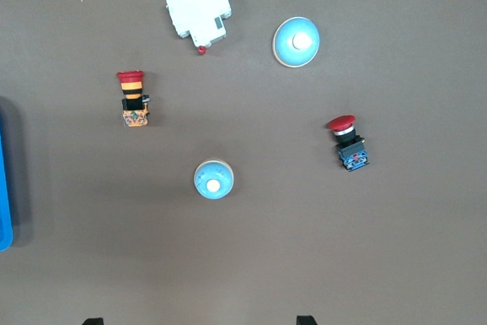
To fit around the small blue disc at (213, 177), the fingers should spread two inches.
From where the picture was taken, the small blue disc at (213, 177) is about nineteen inches away.
